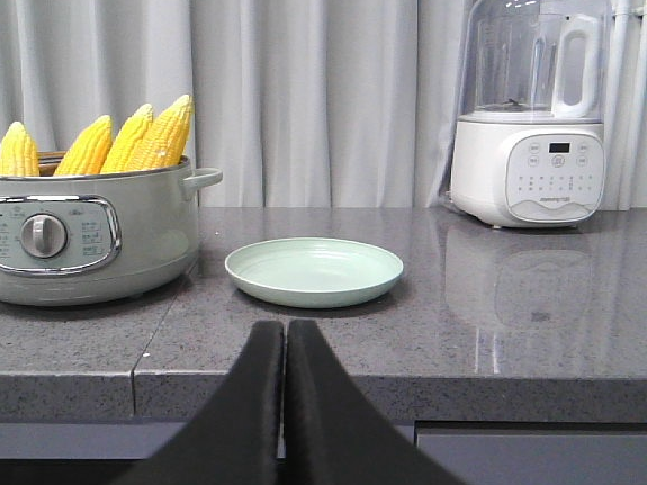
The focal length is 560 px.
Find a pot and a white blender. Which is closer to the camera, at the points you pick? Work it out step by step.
Pot: pixel (45, 240), depth ≈ 50.4 cm
White blender: pixel (528, 160), depth ≈ 83.4 cm
Comparison: 50.4 < 83.4
Answer: pot
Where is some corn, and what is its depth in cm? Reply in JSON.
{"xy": [18, 160], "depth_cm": 62.5}
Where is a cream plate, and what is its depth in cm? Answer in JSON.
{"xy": [295, 272], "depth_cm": 65.8}
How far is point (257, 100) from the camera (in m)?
1.02
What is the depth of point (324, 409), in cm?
8.2
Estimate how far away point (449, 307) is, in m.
0.58
